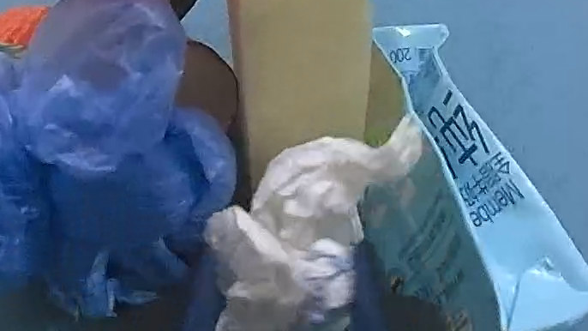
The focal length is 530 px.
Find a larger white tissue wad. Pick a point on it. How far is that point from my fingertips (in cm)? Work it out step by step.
Where the fingertips would meet: pixel (288, 275), depth ≈ 12.9 cm
Larger white tissue wad: pixel (283, 256), depth ≈ 11.3 cm
Ahead = object depth - fingertip depth = 11.3 - 12.9 = -1.6 cm
Right of the fingertips ≈ -0.1 cm
Down from the fingertips ≈ -0.9 cm
Distance = sqrt(ahead^2 + right^2 + down^2) = sqrt((-1.6)^2 + (-0.1)^2 + (-0.9)^2) = 1.8 cm
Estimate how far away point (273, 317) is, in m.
0.116
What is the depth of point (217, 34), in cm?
25.6
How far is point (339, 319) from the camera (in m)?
0.119
